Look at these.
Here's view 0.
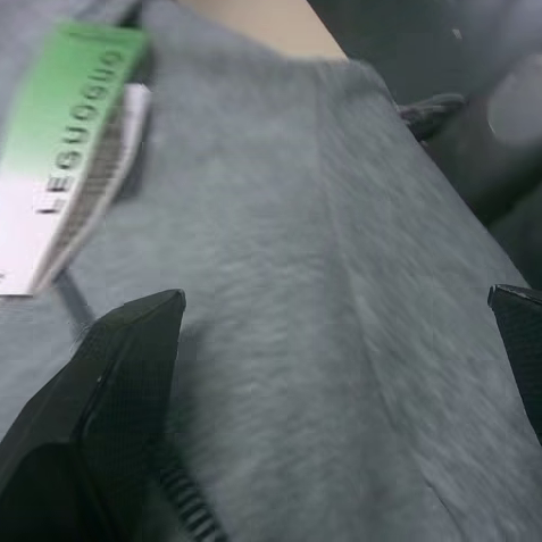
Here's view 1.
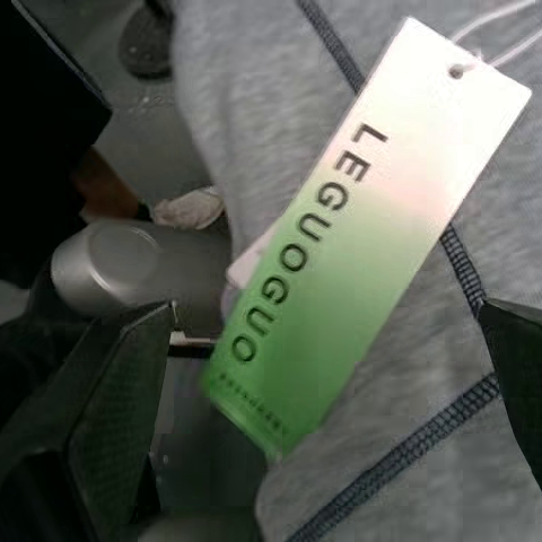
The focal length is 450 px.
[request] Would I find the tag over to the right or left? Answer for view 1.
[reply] right
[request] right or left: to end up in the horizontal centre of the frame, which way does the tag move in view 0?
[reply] right
